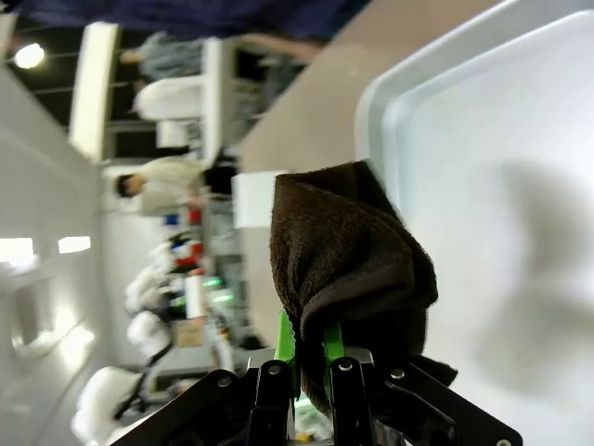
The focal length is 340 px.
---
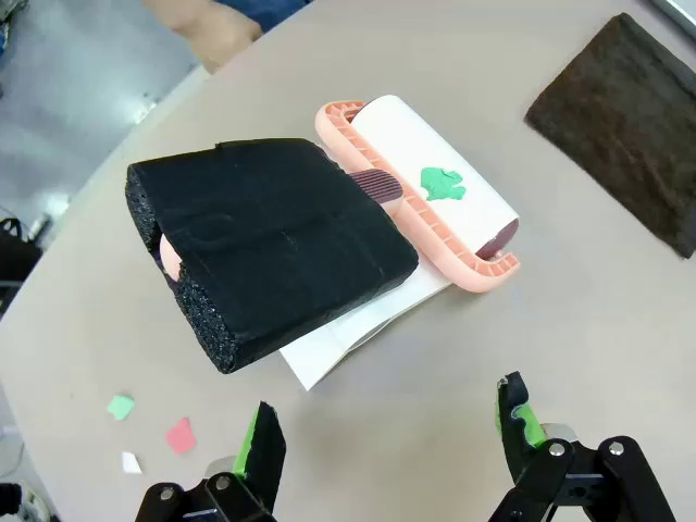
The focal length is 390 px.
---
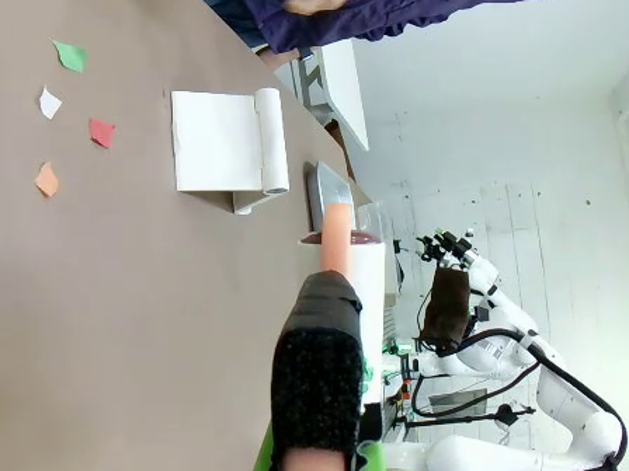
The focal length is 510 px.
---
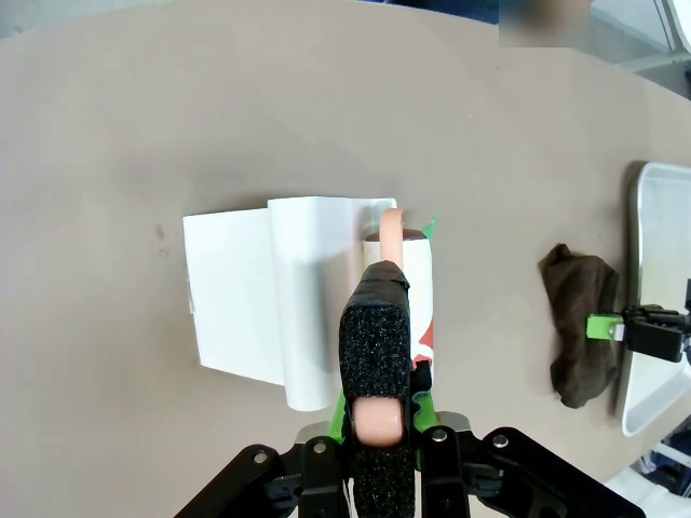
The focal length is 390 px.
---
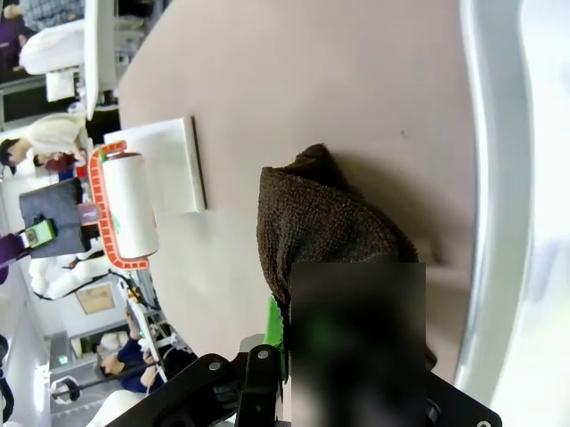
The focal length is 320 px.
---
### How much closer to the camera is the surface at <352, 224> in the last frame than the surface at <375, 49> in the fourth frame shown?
15.3 cm

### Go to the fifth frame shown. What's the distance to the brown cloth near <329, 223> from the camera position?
12.2 cm

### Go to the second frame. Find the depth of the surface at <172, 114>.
28.3 cm

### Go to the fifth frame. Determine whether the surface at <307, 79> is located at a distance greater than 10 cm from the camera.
yes

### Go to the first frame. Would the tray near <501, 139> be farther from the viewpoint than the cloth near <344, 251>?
yes

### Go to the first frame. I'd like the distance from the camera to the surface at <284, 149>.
66.4 cm

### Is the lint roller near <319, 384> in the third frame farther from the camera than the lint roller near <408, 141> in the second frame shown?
no

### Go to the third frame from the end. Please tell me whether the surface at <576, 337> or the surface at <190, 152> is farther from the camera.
the surface at <576, 337>

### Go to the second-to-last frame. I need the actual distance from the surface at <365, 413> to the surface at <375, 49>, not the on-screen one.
27.3 cm

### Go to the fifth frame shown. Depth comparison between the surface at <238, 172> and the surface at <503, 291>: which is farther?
the surface at <238, 172>

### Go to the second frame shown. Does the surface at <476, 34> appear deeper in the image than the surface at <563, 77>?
yes

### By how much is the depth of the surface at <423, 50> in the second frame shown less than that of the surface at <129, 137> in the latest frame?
5.1 cm

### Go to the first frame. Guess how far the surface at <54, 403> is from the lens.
225.6 cm

